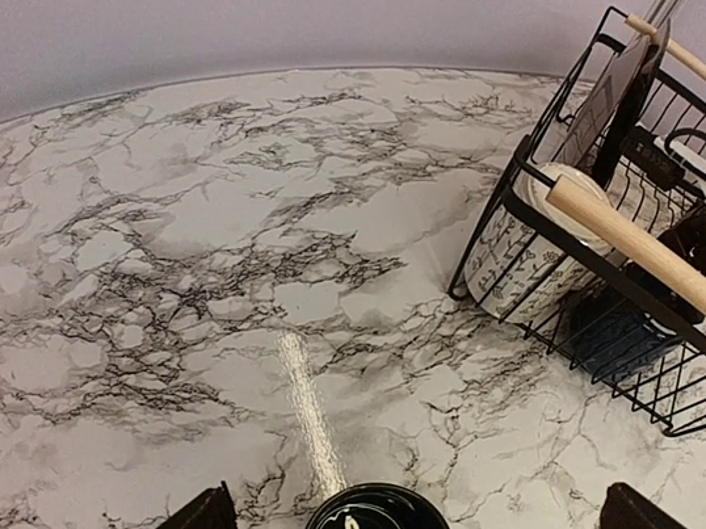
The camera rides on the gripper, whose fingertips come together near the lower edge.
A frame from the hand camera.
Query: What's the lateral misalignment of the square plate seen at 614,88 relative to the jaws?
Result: 0.206 meters to the right
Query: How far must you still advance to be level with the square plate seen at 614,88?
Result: 0.381 meters
